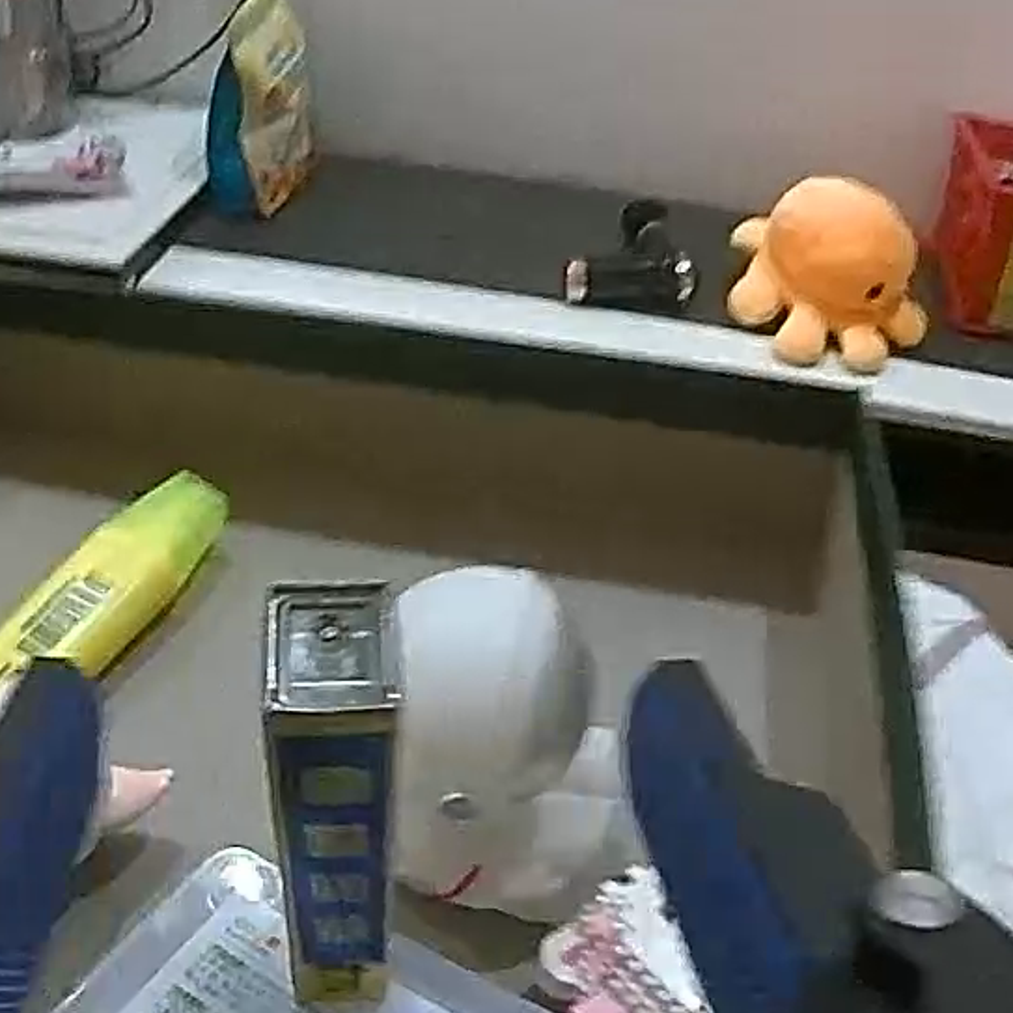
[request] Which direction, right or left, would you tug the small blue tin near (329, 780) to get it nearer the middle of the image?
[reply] Right.
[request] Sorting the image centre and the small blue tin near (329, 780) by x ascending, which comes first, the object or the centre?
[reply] The object.
